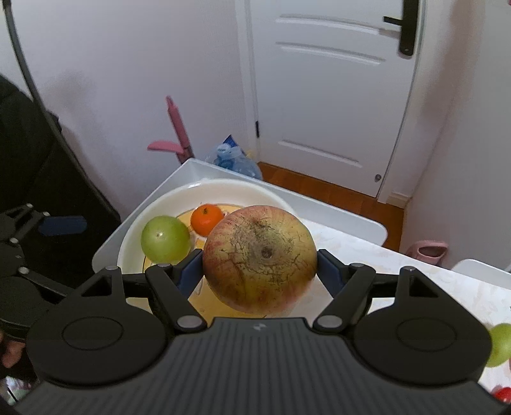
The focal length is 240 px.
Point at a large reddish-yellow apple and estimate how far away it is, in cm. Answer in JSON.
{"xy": [260, 259], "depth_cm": 11.4}
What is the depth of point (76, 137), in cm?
52.2
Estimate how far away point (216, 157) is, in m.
0.943
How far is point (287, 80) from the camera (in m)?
1.071
